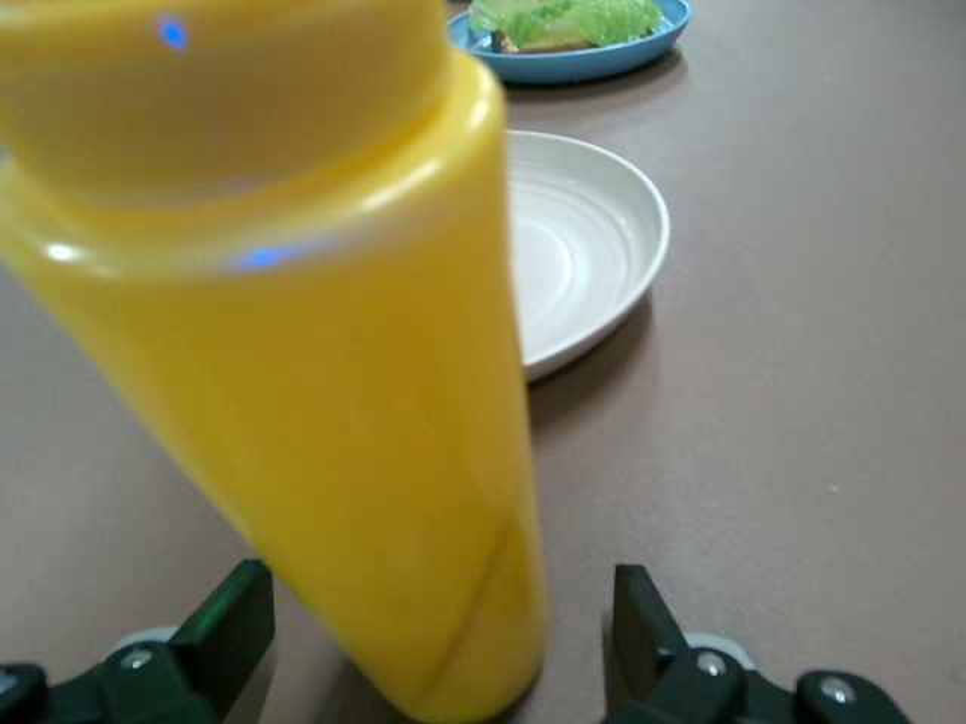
What's the horizontal offset of the blue plate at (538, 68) from the tool tip in this view in centimetres?
From here, 5 centimeters right.

The yellow squeeze bottle is how far from the camera in centimetres?
It's 7 centimeters away.

how far away is the lettuce from the camera in this shot
Use centimetres.
Approximately 44 centimeters.

How far sideways must you move the gripper to be aligned with the lettuce in centimetres?
6 centimeters right.

